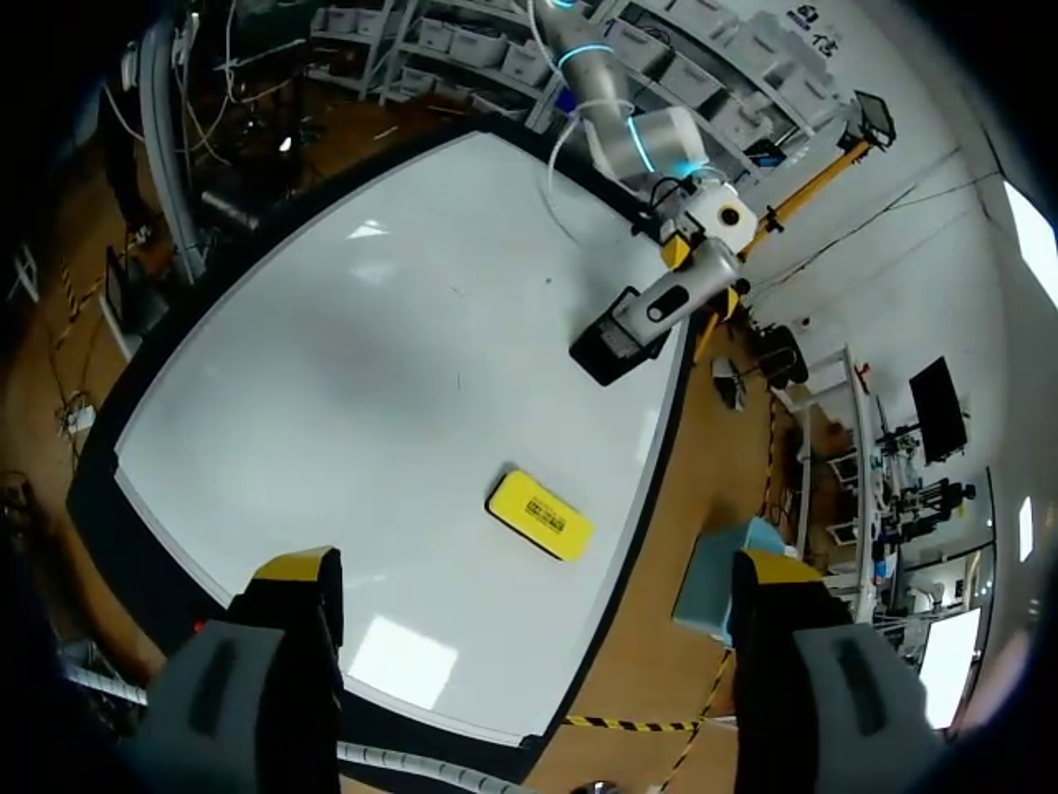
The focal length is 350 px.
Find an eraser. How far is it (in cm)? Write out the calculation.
Position in the image: (541, 515)
Endpoints: (526, 538), (556, 496)
Size in the image = sqrt((556 - 526)^2 + (538 - 496)^2) = 52 px
Physical size ≈ 5.3 cm
Depth = focal length * physical size / size in the image = 350 * 5.3 / 52 = 35.7 cm
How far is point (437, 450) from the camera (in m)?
0.342
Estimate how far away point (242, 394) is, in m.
0.265
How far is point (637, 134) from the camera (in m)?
0.394
